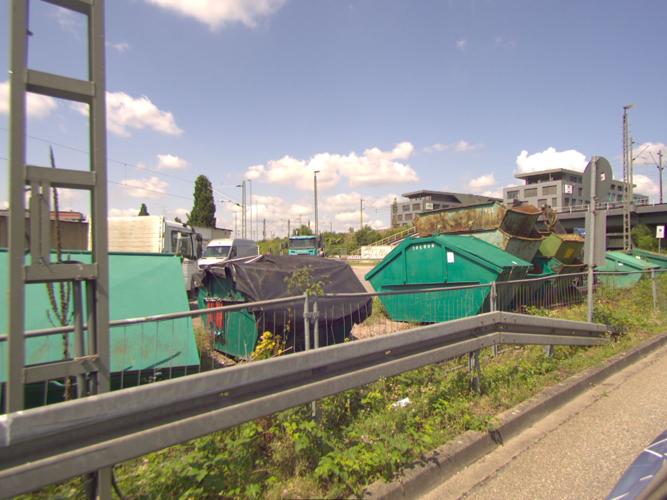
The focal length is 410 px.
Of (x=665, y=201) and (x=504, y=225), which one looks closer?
(x=504, y=225)

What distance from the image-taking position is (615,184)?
18.6 feet

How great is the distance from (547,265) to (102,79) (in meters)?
11.6

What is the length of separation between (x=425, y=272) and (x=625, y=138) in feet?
78.8

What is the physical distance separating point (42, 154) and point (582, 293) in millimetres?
17239

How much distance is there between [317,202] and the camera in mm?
44160

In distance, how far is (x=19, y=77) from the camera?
5.39 feet

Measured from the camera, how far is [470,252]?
854 centimetres

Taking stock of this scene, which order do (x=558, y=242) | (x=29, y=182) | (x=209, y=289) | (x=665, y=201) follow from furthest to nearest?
(x=665, y=201) > (x=558, y=242) > (x=209, y=289) > (x=29, y=182)

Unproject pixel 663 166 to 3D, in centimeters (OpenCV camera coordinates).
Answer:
(4545, -1104, 5774)

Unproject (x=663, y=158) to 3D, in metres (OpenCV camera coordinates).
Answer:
(45.40, -12.15, 57.73)

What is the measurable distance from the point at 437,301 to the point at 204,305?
488cm

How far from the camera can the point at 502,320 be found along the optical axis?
990cm

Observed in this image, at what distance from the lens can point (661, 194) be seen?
4926 centimetres

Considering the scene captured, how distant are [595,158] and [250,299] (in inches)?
204

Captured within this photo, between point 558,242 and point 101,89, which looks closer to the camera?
point 101,89

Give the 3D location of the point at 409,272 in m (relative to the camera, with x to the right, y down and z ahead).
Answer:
(1.76, 0.50, 9.59)

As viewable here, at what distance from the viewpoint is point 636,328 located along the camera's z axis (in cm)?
694

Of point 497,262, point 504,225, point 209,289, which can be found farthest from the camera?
point 504,225

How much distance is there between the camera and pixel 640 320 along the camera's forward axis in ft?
25.0

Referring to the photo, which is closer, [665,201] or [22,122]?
[22,122]

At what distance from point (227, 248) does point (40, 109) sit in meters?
27.5

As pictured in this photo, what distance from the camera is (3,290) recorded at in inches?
130
